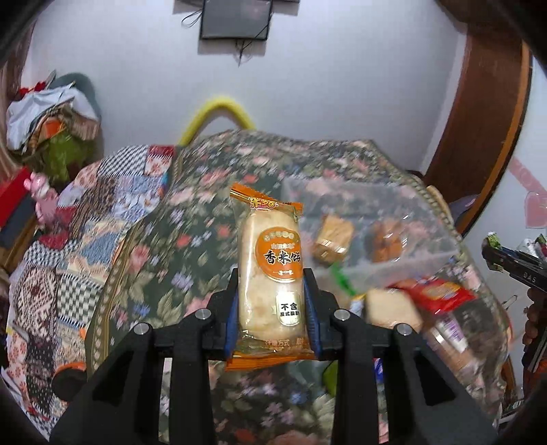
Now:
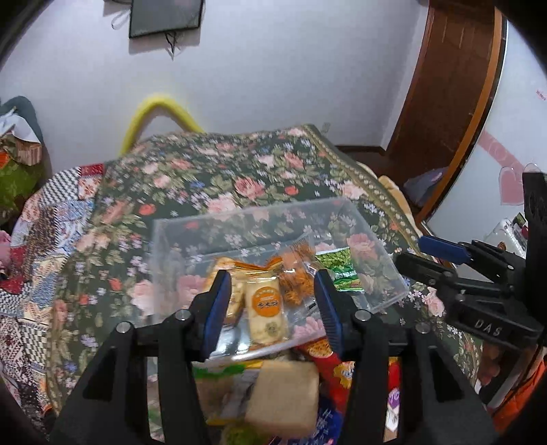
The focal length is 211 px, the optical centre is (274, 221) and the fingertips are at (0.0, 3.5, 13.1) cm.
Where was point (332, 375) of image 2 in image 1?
[420, 295]
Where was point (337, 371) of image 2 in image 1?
[423, 292]
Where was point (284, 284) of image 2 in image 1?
[378, 240]
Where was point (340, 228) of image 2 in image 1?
[402, 216]
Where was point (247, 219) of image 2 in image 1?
[337, 197]
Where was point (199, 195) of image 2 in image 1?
[297, 176]
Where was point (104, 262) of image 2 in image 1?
[209, 213]
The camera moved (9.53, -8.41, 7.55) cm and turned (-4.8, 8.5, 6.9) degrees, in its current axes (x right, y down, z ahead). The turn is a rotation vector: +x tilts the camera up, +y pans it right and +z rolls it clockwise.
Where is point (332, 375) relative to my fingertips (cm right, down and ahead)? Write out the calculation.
In image 1: (420, 295)
Lens distortion: too large to triangulate
Depth: about 14.5 cm
Right of the camera: about 5.2 cm
Down from the camera: about 13.7 cm
From the fingertips = (right, down, depth) - fingertips = (5.2, 13.7, 14.5) - (0.0, 3.5, 13.1) = (5.2, 10.2, 1.4) cm
Would the fingertips close on that exact spot? no
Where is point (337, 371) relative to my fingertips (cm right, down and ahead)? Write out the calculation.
In image 1: (423, 292)
Lens distortion: too large to triangulate
Depth: about 14.6 cm
Right of the camera: about 5.6 cm
Down from the camera: about 13.4 cm
From the fingertips = (right, down, depth) - fingertips = (5.6, 13.4, 14.6) - (0.0, 3.5, 13.1) = (5.6, 9.9, 1.5) cm
Would the fingertips close on that exact spot? no
